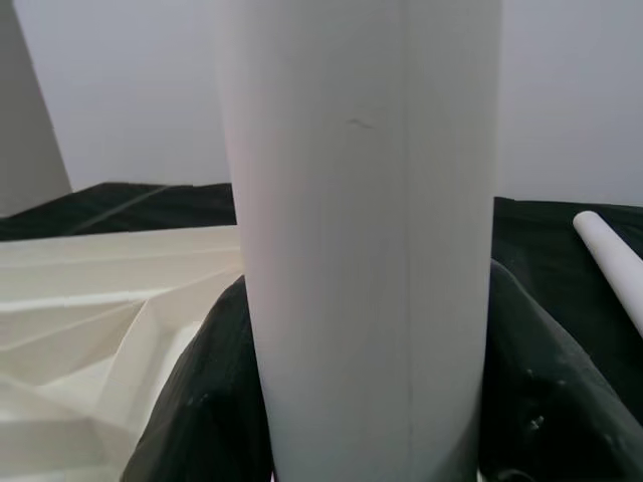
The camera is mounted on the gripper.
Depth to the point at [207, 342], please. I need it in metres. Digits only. 0.063
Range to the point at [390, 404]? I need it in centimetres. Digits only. 5.6
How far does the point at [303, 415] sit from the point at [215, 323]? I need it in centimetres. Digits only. 2.0
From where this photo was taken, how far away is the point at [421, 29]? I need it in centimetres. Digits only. 5.5
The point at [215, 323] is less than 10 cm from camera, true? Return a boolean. true
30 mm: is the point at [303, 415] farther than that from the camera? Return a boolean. true
